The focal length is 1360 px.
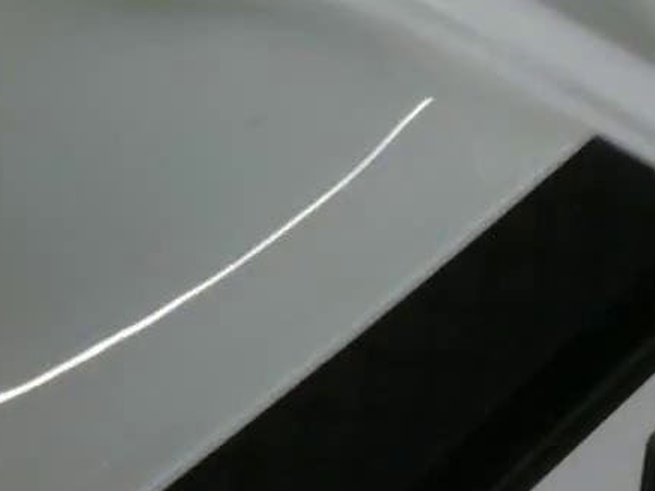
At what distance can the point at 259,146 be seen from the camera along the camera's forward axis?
0.249 meters

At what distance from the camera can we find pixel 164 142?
0.243 meters

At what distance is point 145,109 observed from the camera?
242 mm

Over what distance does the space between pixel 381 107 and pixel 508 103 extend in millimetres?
26

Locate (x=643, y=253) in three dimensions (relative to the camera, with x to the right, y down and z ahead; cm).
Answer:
(6.3, 0.1, 27.9)

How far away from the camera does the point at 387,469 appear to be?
264mm

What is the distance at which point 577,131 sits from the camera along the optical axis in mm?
272

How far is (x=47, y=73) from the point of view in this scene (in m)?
0.235

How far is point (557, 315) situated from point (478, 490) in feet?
0.124

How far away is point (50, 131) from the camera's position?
0.236 m

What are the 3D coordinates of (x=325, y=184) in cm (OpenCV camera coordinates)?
(0.0, -1.1, 25.5)

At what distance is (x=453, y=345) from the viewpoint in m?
0.267

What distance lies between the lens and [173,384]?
248 mm

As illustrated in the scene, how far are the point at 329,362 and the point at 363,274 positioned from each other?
0.018m

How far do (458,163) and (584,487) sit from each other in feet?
0.235

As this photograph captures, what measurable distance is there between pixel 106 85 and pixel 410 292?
2.79 inches

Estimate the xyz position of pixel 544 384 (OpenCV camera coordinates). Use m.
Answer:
(0.043, 0.027, 0.274)
